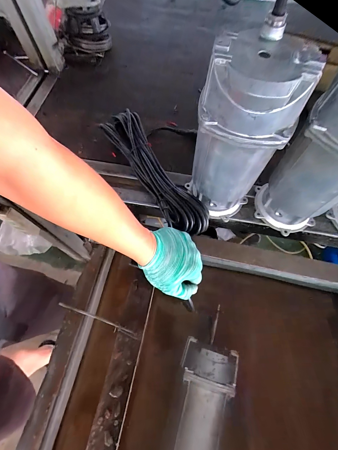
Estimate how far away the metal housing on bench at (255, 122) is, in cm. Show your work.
Edges: (286, 1), (193, 194)
True size ≈ 36.0 cm
Size in pixels = √((286 − 193)² + (194 − 1)²) = 214 px
Focal length ≈ 220 px
Depth = focal length × true size ÷ size in pixels = 220 × 36.0 ÷ 214 = 37.0 cm
